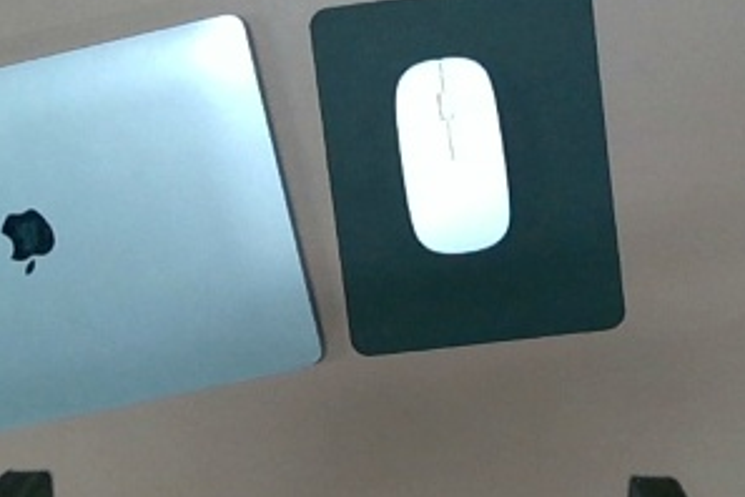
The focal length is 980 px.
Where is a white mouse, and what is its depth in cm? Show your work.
Pixel: (450, 131)
Endpoints: (438, 58), (466, 252)
Apparent span = √((466 - 438)² + (252 - 58)²) = 196 px
Actual span ≈ 11.5 cm
Depth = focal length × actual span / apparent span = 980 × 11.5 / 196 = 57.5 cm
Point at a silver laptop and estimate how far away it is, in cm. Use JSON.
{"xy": [41, 239], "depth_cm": 57.6}
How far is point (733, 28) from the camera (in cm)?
55.7
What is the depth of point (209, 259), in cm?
57.3
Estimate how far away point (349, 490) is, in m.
0.59
